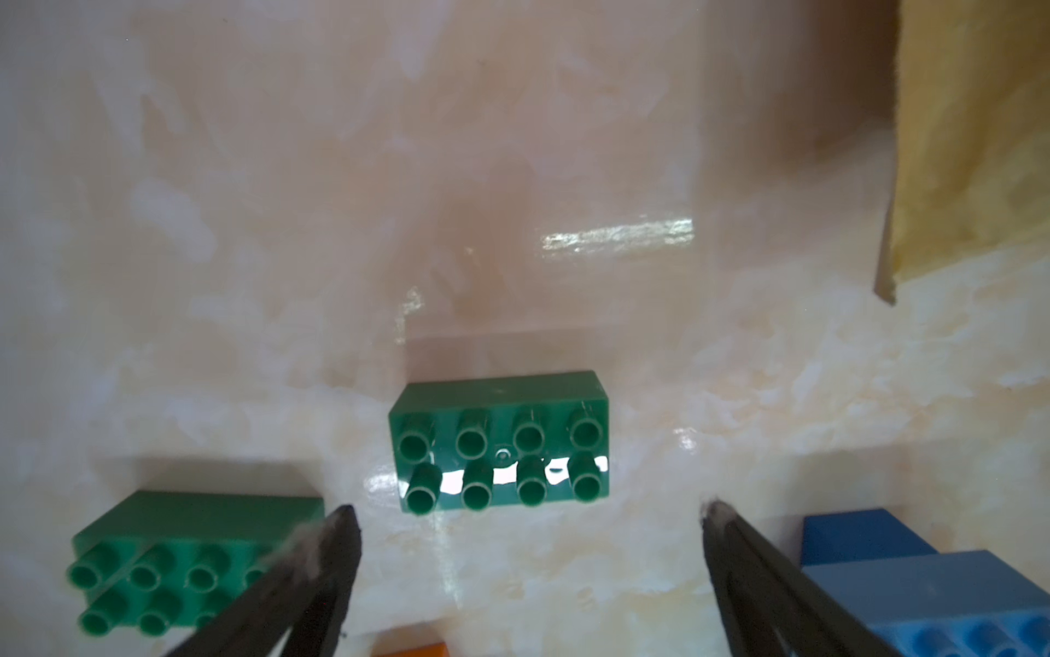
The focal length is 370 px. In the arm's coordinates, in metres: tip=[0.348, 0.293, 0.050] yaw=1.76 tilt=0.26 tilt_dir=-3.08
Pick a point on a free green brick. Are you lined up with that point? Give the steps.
Free green brick: at (187, 546)
Spot straight below the gripper: (525, 495)
Gap right in the picture ≈ -0.102 m
Gap up in the picture ≈ -0.017 m
Picture right, in the arm's axes = (cos(yaw), sin(yaw)) = (cos(1.76), sin(1.76)) = (-0.188, 0.982)
Picture up, in the arm's axes = (-sin(yaw), cos(yaw)) = (-0.982, -0.188)
Move = gap right * picture right + gap up * picture up = -0.102 * (-0.188, 0.982) + (-0.017) * (-0.982, -0.188) = (0.036, -0.097) m
Target = tip + move = (0.348, 0.293) + (0.036, -0.097) = (0.384, 0.196) m
Distance to move = sqrt(0.036^2 + (-0.097)^2) = 0.103 m
Lined up (within 0.02 m)? 0.103 >= 0.02, so no
